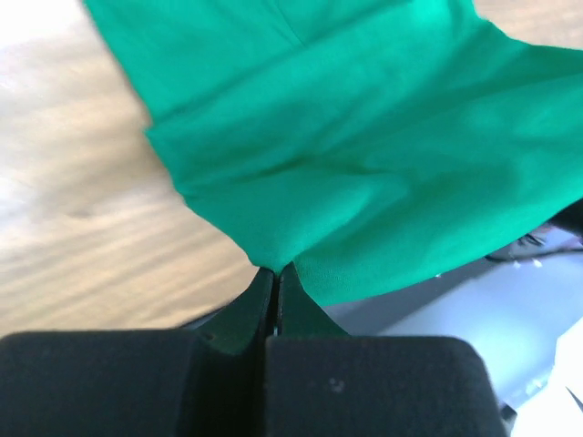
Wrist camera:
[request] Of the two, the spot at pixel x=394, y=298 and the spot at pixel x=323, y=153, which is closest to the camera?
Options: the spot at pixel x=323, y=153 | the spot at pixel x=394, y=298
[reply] the spot at pixel x=323, y=153
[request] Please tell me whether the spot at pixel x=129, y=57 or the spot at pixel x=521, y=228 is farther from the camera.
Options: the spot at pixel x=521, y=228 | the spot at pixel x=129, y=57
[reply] the spot at pixel x=129, y=57
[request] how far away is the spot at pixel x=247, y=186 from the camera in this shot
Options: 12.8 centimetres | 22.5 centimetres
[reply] 22.5 centimetres
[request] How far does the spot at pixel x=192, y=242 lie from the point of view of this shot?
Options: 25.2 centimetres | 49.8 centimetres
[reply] 25.2 centimetres
